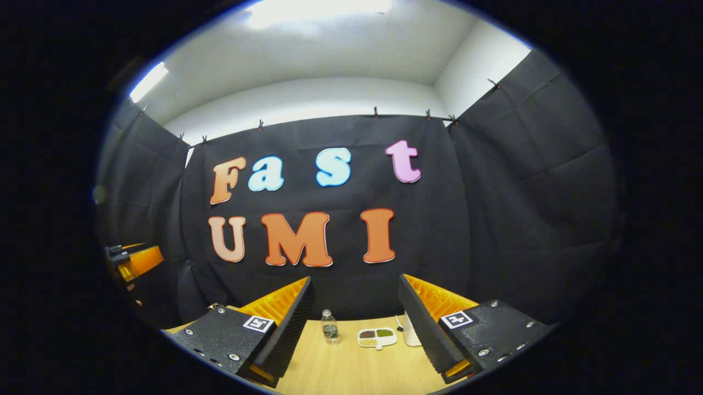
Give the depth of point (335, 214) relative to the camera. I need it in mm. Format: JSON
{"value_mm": 813}

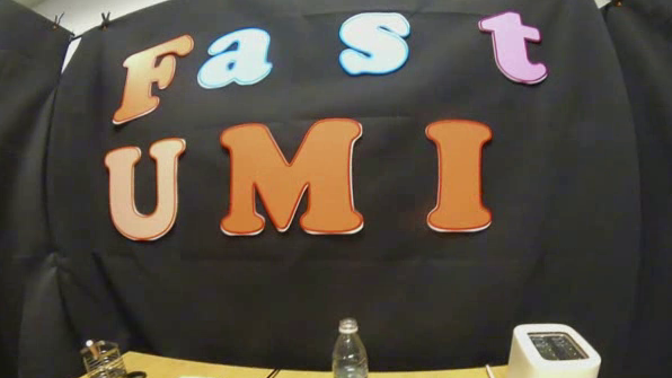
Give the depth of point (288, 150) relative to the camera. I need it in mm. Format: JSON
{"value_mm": 826}

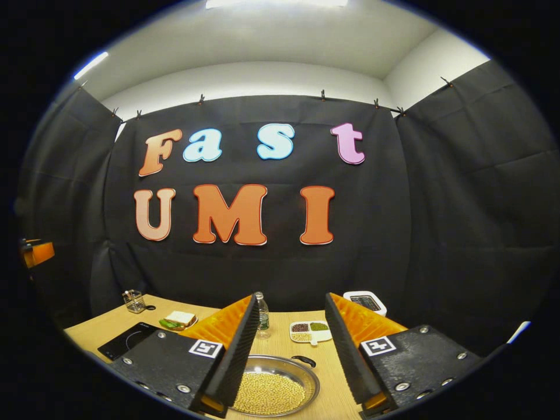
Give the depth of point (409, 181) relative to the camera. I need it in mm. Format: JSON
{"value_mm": 872}

